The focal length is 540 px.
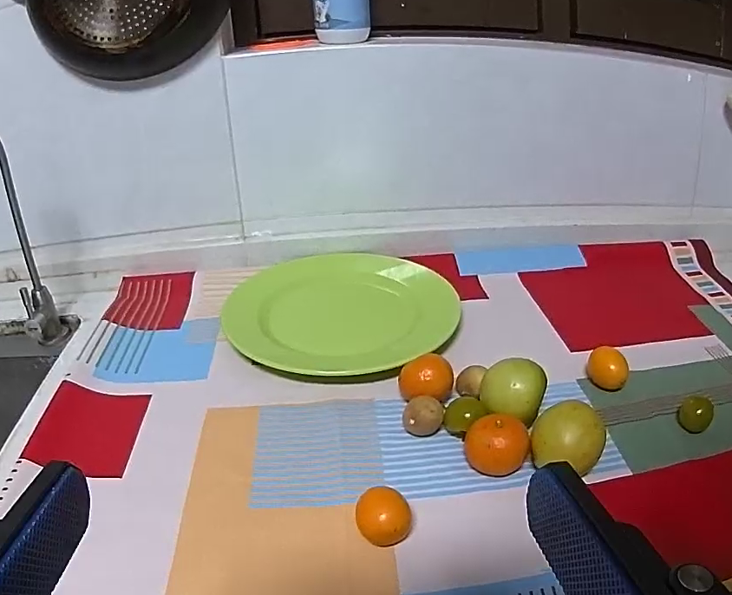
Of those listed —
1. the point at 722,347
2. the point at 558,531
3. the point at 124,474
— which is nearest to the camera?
the point at 558,531

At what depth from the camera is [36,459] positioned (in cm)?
31.5

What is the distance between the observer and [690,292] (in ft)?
1.75

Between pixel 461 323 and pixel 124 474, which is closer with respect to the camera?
pixel 124 474

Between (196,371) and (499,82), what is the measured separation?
0.43 metres

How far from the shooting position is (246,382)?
41.8cm

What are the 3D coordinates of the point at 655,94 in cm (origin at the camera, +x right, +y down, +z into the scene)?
(35.7, -24.6, 54.7)

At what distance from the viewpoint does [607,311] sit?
0.50m

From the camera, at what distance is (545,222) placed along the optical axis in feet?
1.97

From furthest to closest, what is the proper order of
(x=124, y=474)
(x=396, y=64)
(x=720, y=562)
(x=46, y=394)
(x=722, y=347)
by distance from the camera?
(x=396, y=64) → (x=722, y=347) → (x=46, y=394) → (x=124, y=474) → (x=720, y=562)

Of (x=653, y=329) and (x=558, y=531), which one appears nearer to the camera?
(x=558, y=531)

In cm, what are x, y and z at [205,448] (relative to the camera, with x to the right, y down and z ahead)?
(-11.1, 10.6, 34.9)

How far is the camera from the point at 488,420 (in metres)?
0.33

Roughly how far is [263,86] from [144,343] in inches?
11.19

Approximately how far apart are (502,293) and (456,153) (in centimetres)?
16.0

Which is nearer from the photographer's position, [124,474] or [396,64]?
[124,474]

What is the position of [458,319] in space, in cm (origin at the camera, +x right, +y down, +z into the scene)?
(8.1, 1.9, 46.1)

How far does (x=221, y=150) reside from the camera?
0.54 m

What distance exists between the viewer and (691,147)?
58.2 cm

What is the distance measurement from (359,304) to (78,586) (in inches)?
13.93

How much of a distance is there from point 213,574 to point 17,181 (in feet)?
1.67

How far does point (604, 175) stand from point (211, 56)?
0.47m

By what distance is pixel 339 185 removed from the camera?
1.873 ft
